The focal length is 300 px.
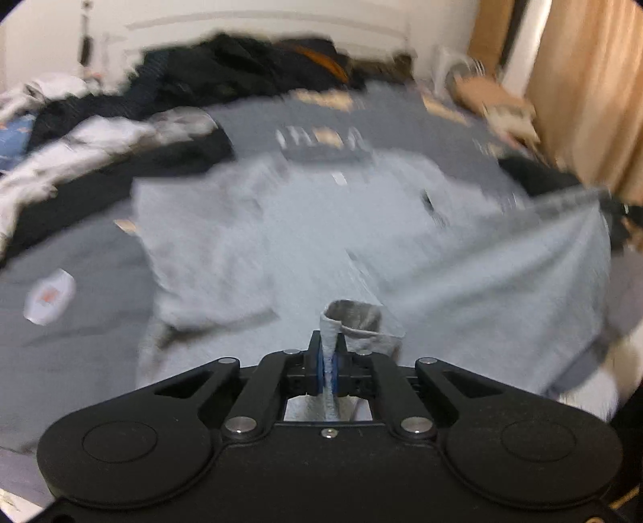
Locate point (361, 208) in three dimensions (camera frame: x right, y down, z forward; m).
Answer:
(0.042, -0.076, 0.390)

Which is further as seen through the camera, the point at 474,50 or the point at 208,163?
the point at 474,50

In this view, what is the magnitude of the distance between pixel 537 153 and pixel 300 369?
75.13 inches

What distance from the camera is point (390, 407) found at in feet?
0.23

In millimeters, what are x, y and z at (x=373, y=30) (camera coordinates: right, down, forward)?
(273, -1466, 1433)

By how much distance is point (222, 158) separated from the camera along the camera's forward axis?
421mm

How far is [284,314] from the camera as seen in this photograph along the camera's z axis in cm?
25.8

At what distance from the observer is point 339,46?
4.788 ft

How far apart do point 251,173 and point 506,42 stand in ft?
6.92

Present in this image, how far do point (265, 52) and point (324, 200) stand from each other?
2.342 ft

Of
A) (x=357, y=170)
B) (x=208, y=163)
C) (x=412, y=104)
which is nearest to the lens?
(x=208, y=163)

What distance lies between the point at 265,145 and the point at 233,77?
360 mm

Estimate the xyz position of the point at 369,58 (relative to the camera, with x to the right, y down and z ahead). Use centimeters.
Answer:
(24.7, -129.7, 154.6)

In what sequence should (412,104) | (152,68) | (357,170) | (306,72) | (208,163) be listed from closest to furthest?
(208,163)
(357,170)
(152,68)
(306,72)
(412,104)

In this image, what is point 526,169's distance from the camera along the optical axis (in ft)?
1.88

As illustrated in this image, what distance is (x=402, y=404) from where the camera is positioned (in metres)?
0.07

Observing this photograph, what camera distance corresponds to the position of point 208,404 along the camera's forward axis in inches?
2.72

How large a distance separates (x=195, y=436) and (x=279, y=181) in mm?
386

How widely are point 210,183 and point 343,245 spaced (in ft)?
0.59

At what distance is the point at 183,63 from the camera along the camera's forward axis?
0.58 meters

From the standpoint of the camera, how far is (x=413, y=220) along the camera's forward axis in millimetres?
390

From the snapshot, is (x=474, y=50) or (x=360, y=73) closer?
(x=360, y=73)

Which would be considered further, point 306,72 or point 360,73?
point 360,73
